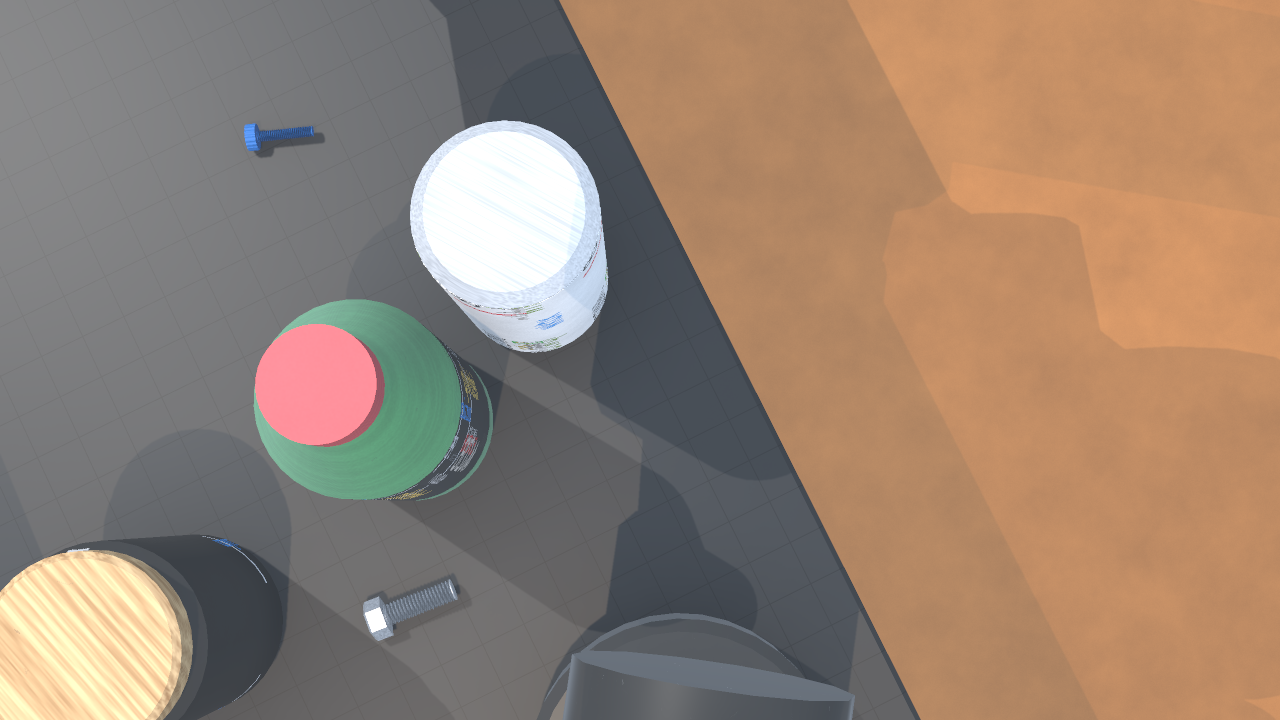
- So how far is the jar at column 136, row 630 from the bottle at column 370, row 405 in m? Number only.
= 0.107
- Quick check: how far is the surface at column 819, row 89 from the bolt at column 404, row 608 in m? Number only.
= 0.847
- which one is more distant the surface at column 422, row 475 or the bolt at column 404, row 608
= bolt at column 404, row 608
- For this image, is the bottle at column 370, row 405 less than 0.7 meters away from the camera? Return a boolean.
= true
